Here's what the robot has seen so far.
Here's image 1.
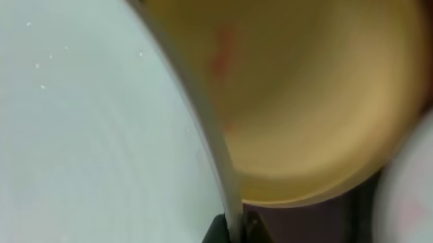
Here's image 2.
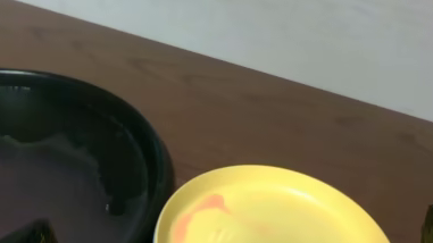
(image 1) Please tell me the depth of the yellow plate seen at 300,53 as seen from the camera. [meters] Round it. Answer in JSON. {"value_m": 0.25}
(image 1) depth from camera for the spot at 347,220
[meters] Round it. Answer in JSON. {"value_m": 0.24}
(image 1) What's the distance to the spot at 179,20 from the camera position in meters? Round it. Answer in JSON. {"value_m": 0.28}
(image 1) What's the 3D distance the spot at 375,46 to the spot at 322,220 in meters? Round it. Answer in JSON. {"value_m": 0.12}
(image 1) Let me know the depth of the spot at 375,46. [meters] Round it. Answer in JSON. {"value_m": 0.23}
